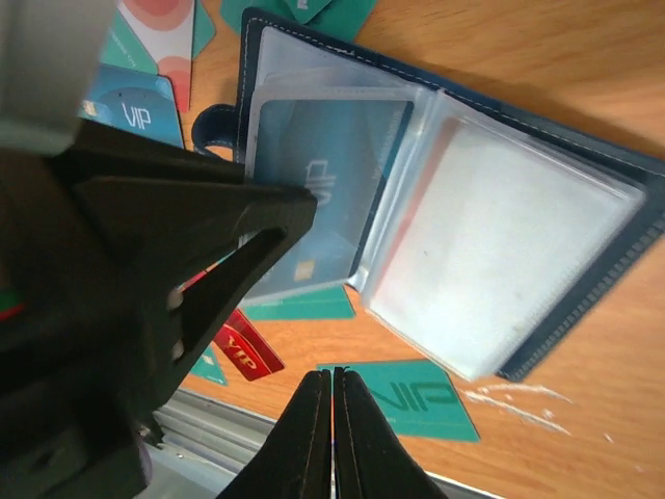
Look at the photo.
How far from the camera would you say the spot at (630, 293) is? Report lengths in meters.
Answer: 0.134 meters
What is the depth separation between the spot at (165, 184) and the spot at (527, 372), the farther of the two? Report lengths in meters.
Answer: 0.076 meters
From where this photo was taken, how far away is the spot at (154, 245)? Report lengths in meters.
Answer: 0.076 meters
